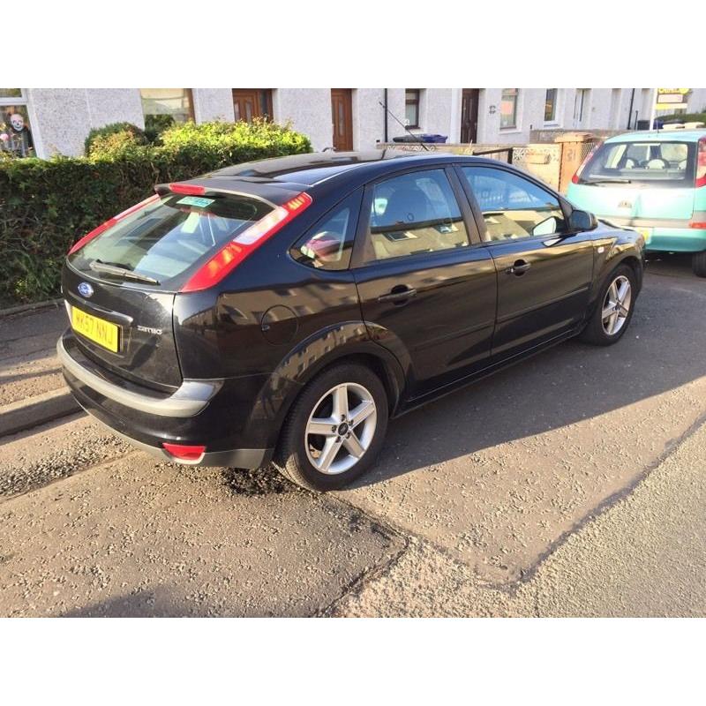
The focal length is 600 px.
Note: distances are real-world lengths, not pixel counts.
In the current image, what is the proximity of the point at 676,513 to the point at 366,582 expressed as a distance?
5.27 ft

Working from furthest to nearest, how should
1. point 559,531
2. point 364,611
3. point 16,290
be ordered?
point 16,290 > point 559,531 > point 364,611

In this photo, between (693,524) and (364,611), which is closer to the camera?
(364,611)

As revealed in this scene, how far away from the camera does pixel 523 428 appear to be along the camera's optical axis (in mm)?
3781

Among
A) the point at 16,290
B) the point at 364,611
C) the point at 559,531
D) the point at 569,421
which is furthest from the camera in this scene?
the point at 16,290

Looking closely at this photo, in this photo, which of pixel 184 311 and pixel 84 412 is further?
pixel 84 412

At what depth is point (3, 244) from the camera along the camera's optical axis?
536 centimetres

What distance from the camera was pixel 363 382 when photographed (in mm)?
3096

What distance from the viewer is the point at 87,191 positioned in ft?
18.9

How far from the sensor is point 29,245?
216 inches

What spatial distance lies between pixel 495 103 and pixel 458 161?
21418 mm

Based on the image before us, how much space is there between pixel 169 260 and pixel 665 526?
2651 mm

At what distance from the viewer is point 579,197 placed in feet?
24.1

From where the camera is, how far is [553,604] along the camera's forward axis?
2412mm

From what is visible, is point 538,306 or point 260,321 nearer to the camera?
point 260,321

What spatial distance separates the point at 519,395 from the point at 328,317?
193 centimetres

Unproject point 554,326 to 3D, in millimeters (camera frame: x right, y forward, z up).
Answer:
(1455, 4328, 194)

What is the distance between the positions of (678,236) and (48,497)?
22.2ft

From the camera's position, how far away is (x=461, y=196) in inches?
141

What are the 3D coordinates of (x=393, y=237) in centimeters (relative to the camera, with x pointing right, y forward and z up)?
(22, 321, 62)

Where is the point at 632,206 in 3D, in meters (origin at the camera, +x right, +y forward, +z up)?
(3.23, 6.93, 1.69)

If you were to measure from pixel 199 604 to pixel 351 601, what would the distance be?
0.61 meters

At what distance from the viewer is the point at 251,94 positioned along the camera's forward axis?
15.3 m
